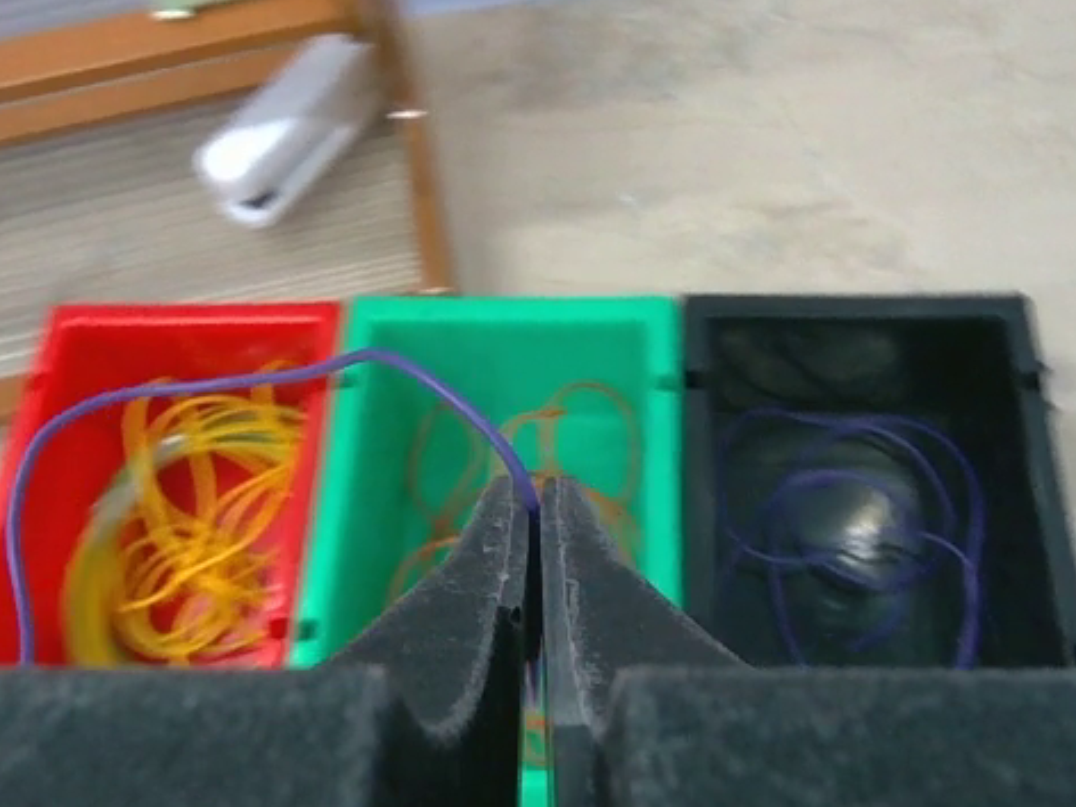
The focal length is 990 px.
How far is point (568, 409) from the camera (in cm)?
41.2
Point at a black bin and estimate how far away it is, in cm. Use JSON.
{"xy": [878, 527], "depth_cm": 38.5}
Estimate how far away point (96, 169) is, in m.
0.516
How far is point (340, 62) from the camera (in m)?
0.454
